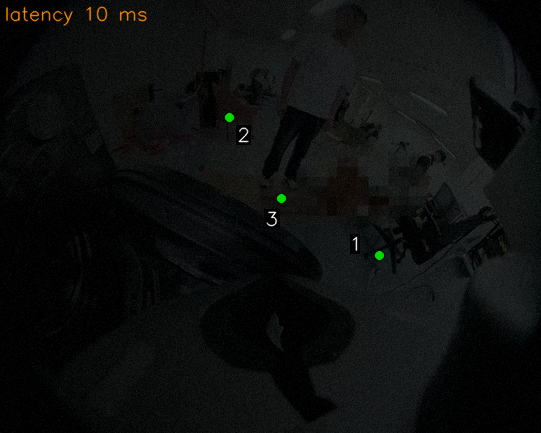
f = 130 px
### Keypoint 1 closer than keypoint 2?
yes

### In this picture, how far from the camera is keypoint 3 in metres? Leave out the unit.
1.27

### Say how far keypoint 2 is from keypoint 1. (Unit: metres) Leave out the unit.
2.69

